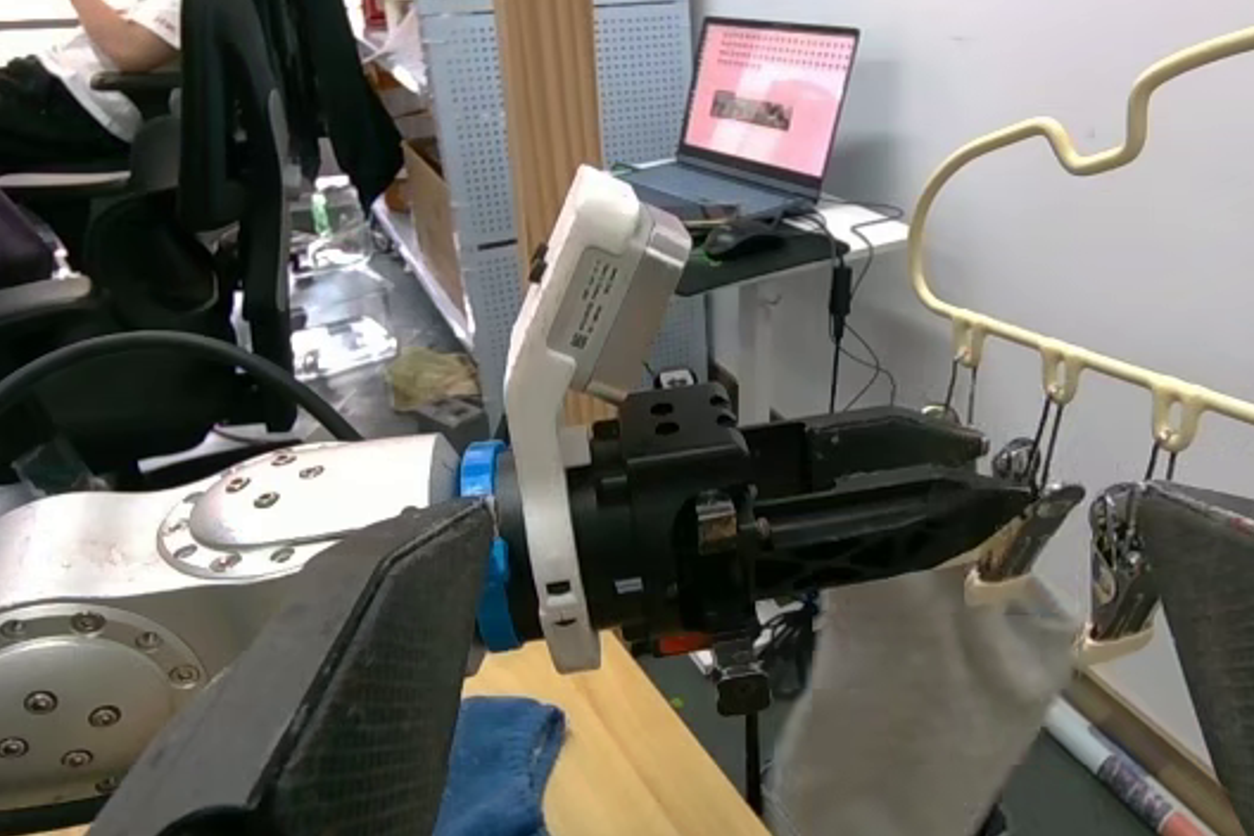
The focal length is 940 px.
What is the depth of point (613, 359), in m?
0.197
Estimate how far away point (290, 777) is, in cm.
6.1
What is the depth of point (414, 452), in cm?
22.7
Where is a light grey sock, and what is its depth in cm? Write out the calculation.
Location: (903, 723)
Edges: (802, 696), (1016, 765)
Size in pixels = sqrt((1016 - 802)^2 + (765 - 696)^2) = 225 px
Real size: about 7.9 cm
Distance from the camera = focal length * real size / size in pixels = 940 * 7.9 / 225 = 33.0 cm
